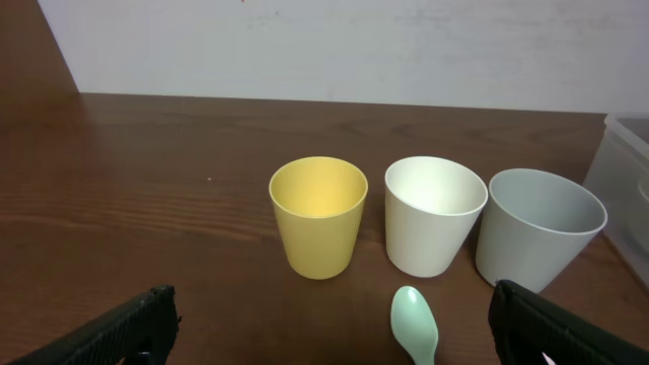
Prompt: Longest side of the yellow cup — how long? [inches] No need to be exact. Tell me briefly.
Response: Physically, the yellow cup is about 4 in in length.

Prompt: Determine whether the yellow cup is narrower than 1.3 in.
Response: No

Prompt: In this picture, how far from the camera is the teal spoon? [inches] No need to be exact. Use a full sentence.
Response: Judging by eye, the teal spoon is 9 in from the camera.

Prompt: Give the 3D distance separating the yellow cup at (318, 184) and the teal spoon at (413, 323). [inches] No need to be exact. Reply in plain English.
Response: Straight-line distance, the yellow cup at (318, 184) to the teal spoon at (413, 323): 5 in.

